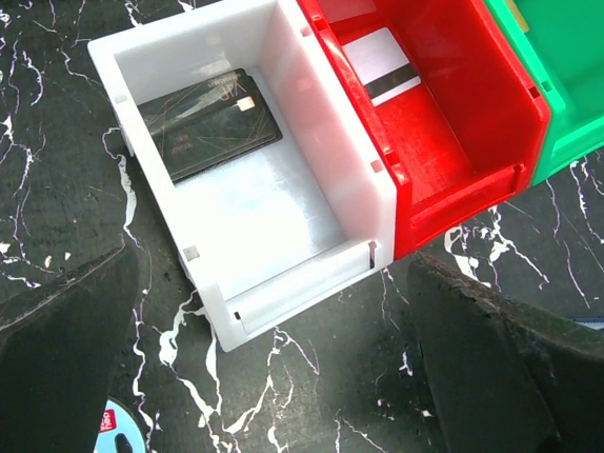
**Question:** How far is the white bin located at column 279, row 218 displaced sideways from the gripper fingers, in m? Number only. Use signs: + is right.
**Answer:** 0.005

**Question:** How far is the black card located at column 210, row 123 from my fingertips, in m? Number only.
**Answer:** 0.187

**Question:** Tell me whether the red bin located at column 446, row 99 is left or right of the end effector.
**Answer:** right

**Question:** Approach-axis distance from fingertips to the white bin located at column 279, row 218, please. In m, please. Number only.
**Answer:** 0.113

